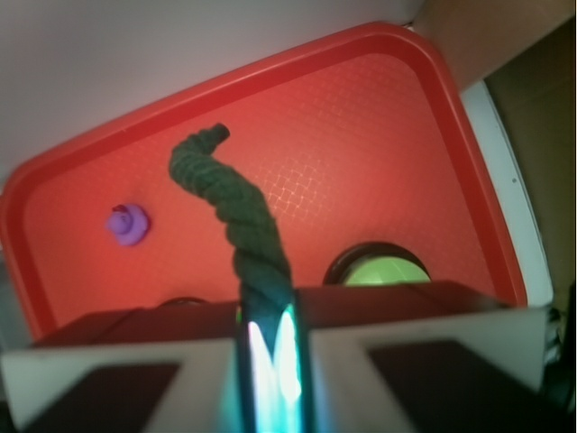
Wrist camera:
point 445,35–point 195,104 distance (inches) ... 7.8
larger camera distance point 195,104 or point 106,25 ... point 195,104
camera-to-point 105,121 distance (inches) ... 9.2
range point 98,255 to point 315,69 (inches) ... 9.5
